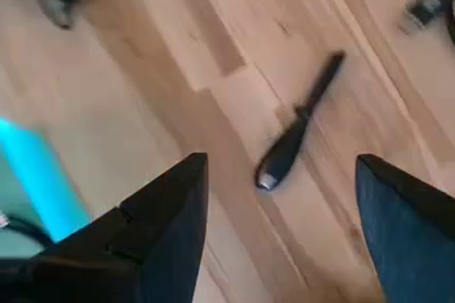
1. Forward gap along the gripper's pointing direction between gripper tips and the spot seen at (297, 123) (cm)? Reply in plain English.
Around 19.1cm to go.
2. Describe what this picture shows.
A slim black object lies on a wooden surface between two dark gripper fingers, with a bright blue item at the left and other small objects near the top edge.
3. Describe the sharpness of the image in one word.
Blurry
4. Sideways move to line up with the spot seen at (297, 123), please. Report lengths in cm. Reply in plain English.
Estimate: 2.3cm right.
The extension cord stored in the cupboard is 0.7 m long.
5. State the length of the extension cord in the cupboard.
The extension cord in the cupboard is 0.7 m long.
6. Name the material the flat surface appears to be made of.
Light brown wood
